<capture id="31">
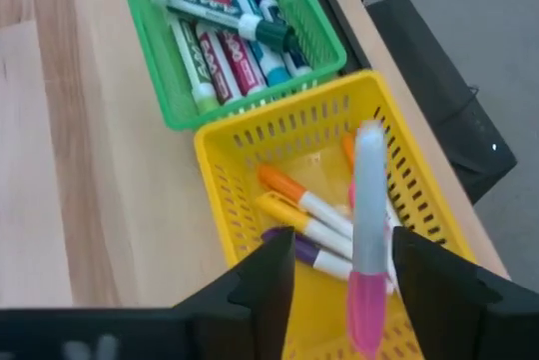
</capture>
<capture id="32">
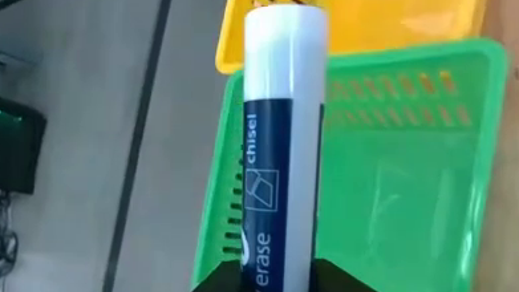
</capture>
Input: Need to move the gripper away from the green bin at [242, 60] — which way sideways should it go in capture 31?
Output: right
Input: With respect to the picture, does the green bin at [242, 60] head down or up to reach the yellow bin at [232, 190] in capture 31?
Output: down
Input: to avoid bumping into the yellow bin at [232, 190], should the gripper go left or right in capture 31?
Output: right
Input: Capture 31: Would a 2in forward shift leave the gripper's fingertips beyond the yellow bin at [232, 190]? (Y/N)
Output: N
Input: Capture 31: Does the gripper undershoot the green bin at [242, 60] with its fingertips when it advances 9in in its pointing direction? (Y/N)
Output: N
